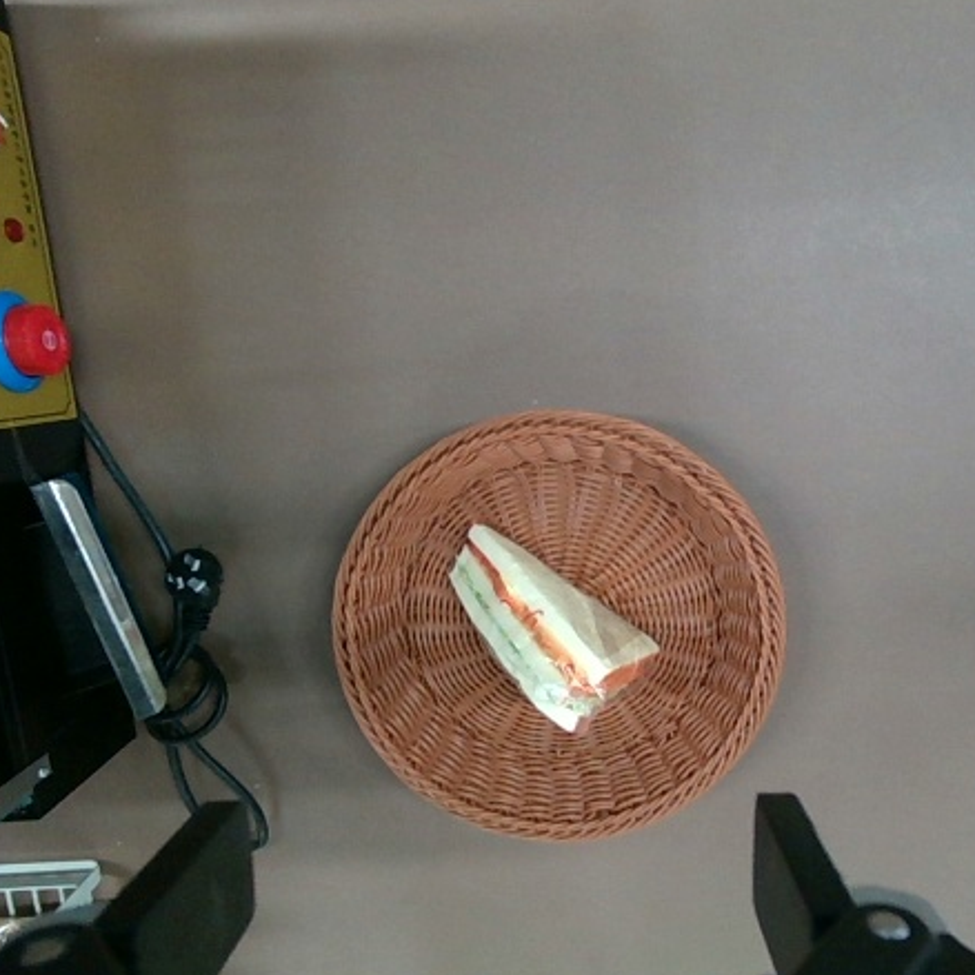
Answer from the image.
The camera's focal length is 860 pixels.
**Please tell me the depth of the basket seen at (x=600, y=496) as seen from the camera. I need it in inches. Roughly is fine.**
Roughly 23 in

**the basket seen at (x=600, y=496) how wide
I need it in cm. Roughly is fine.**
Roughly 29 cm

